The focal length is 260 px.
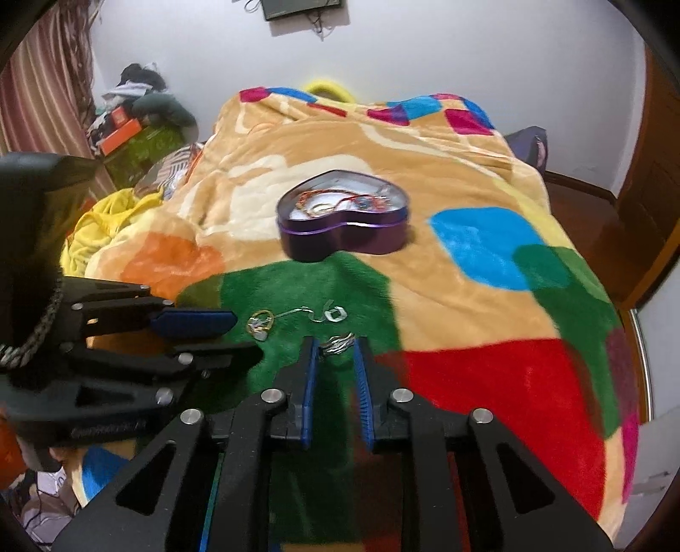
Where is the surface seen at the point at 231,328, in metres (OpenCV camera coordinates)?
(-0.065, 0.031, 0.161)

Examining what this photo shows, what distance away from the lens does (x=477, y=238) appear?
0.604ft

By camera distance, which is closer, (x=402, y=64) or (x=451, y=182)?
(x=451, y=182)

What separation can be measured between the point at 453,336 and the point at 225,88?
5.660 ft

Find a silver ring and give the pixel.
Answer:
(337, 343)

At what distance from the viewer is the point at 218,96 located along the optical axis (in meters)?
1.215

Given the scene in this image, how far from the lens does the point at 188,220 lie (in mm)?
249

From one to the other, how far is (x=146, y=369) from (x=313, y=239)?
0.131 metres

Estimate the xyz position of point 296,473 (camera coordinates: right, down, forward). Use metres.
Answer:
(-0.016, 0.088, 0.095)

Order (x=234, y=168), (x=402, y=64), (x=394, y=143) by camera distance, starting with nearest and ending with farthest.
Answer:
(x=394, y=143)
(x=234, y=168)
(x=402, y=64)

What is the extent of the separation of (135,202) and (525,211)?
91.5 cm

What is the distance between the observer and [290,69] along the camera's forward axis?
106.1 centimetres

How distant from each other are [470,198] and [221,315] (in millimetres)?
237

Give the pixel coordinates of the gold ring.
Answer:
[260, 323]

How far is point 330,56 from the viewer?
97.3cm

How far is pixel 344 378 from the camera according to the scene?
0.128m

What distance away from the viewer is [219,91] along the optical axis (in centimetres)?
118.4

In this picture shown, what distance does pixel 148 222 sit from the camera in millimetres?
220

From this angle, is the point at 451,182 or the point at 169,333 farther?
the point at 451,182
